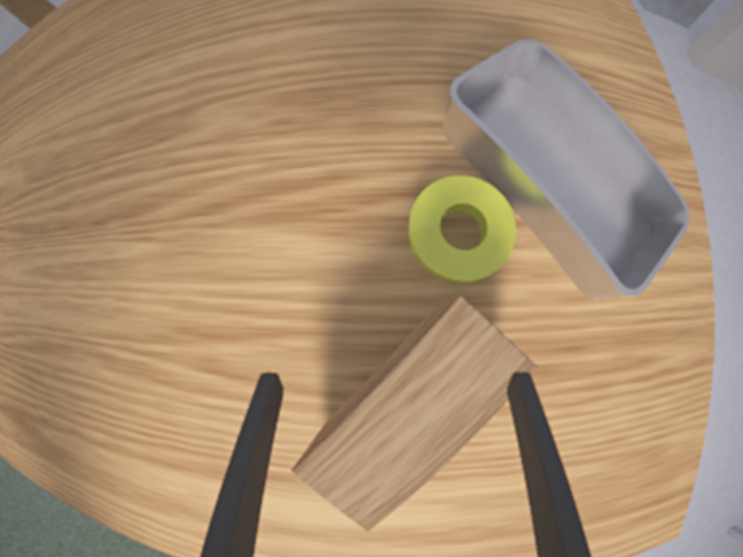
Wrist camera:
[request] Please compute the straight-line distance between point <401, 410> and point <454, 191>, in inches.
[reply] 5.7 inches
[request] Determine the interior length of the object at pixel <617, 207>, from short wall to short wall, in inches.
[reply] 7.0 inches
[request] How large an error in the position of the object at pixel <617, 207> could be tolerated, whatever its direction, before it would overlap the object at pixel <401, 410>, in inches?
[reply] 3.1 inches
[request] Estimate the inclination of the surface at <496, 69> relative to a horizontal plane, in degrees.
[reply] 89°
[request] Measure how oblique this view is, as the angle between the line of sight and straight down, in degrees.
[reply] 8°
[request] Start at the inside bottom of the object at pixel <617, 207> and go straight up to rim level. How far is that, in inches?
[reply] 1.8 inches
